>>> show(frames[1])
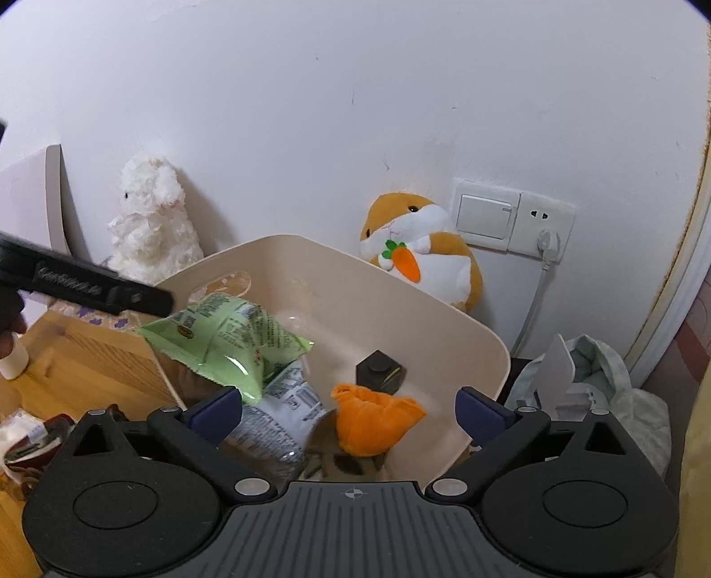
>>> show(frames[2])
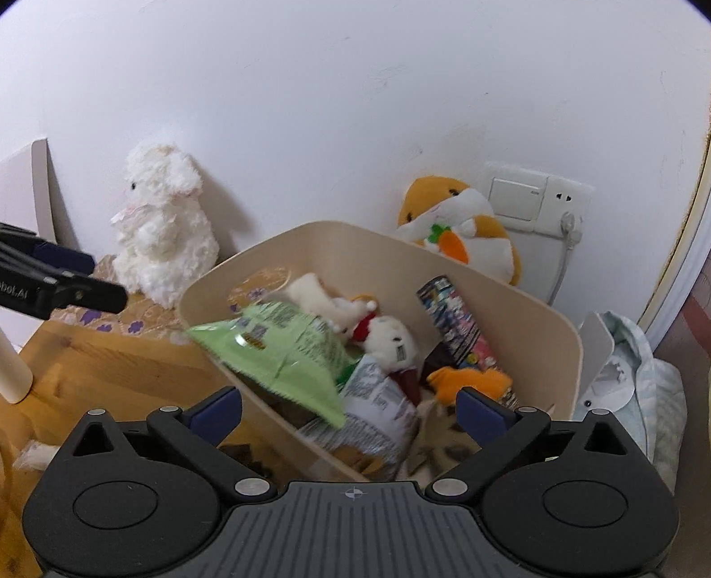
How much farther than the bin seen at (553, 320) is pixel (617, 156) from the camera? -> 9.5cm
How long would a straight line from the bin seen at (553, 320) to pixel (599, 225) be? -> 29.4cm
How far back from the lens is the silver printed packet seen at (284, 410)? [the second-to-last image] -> 23.2cm
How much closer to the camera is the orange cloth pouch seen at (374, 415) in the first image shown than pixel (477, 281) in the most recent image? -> 10.1cm
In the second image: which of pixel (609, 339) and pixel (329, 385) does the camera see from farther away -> pixel (609, 339)
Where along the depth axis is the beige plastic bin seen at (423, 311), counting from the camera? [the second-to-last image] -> 29.4cm
